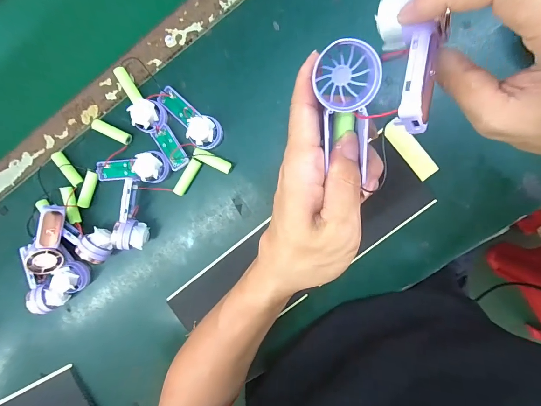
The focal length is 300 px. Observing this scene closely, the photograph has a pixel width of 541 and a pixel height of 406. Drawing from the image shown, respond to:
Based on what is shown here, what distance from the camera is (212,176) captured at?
14.88 inches

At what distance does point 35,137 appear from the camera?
15.88 inches

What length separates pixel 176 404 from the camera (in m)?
0.31

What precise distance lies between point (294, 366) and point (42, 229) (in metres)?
0.34

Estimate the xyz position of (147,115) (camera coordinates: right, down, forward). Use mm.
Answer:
(-146, -104, 350)

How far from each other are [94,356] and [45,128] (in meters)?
0.34

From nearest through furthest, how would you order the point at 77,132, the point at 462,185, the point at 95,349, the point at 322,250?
the point at 322,250 → the point at 462,185 → the point at 77,132 → the point at 95,349

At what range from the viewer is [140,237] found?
382mm

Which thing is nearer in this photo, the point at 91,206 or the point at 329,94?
the point at 329,94

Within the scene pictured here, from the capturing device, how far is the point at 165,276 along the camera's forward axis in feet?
1.35

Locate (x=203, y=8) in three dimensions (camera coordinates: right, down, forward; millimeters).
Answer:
(-81, -236, 354)

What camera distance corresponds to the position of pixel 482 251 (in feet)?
3.46

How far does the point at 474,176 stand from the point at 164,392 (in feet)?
1.38

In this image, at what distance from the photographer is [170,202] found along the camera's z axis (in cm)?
39.3

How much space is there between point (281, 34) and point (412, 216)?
0.876 feet

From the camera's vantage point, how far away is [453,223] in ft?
1.13

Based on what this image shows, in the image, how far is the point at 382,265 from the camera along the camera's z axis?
1.199 feet

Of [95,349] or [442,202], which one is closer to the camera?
[442,202]

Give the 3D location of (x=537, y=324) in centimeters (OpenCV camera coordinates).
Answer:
(91.7, 41.4, 102.8)

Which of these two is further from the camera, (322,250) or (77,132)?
(77,132)

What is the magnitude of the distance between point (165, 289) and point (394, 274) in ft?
1.00

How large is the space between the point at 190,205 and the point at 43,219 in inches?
6.91

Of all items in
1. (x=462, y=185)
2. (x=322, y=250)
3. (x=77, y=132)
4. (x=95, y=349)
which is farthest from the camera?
(x=95, y=349)
